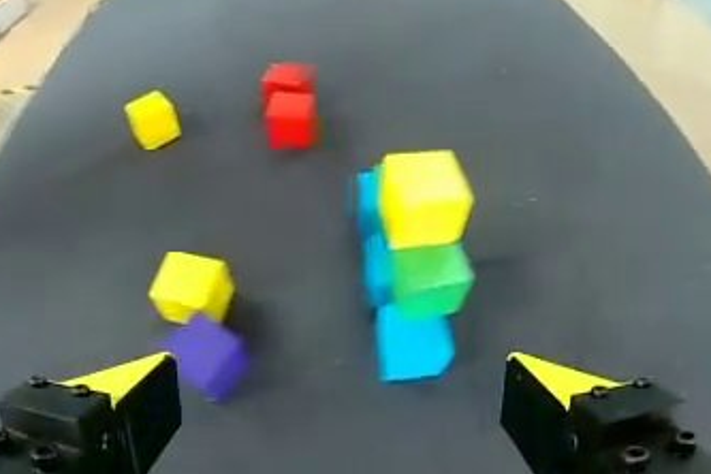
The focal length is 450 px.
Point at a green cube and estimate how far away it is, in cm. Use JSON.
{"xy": [432, 276], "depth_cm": 19.3}
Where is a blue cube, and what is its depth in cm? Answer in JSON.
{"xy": [413, 346], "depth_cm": 20.3}
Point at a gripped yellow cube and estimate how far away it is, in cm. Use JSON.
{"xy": [152, 116], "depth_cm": 31.6}
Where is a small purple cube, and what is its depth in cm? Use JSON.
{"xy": [208, 351], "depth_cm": 19.4}
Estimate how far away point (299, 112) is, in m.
0.32
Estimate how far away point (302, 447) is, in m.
0.19
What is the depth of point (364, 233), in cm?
27.8
